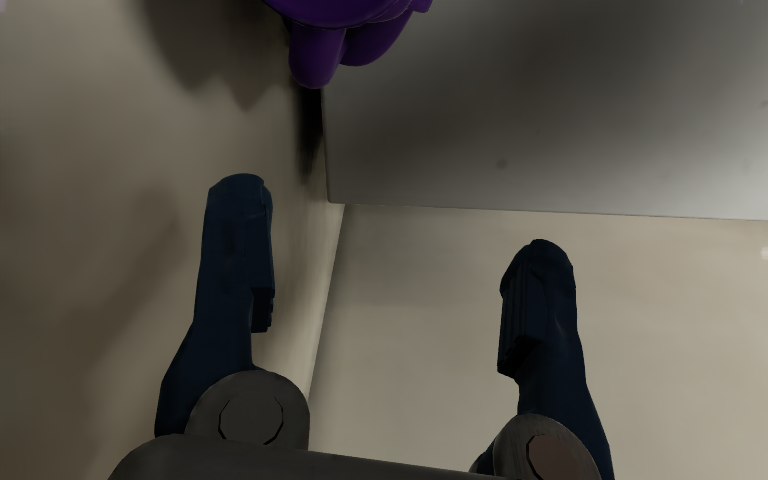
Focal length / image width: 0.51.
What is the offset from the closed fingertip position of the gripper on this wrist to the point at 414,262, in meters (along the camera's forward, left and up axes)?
(0.717, -0.061, -0.048)

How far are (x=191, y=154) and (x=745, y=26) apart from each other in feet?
1.561

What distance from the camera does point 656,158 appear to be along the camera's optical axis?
1.447 feet

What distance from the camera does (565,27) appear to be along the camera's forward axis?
1.200 ft

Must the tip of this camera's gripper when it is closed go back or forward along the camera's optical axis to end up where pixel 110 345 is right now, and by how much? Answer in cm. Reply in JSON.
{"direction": "forward", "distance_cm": 2.8}

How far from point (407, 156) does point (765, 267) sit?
91.2 cm

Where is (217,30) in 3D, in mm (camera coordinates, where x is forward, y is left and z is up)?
(233, 96, 121)

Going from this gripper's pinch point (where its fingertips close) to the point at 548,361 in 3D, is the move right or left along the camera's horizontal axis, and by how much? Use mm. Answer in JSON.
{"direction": "right", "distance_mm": 33}

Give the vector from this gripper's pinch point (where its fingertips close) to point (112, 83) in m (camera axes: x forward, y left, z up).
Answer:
(0.024, 0.102, 0.056)

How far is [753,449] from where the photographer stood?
55.1 cm

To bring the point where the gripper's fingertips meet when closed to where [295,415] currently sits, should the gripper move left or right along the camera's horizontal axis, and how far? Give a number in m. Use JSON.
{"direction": "left", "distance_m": 0.017}

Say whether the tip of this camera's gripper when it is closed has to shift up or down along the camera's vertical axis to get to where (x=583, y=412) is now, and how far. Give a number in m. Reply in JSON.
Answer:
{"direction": "down", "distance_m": 0.035}

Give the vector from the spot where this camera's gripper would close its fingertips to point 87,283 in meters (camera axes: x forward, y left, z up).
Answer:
(0.015, 0.105, -0.016)

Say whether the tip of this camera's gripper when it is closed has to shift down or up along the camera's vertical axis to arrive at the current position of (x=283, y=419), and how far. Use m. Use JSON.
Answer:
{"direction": "down", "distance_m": 0.029}

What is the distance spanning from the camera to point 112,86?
14.7 centimetres

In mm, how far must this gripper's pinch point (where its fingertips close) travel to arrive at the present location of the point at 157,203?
119

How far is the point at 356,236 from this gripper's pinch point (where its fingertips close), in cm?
78.5

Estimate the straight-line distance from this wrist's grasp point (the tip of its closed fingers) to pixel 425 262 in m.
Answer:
0.725

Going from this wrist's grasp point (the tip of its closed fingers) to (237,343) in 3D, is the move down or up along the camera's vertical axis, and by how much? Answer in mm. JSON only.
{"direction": "down", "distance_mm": 20}

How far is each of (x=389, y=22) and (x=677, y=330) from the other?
2.483 ft
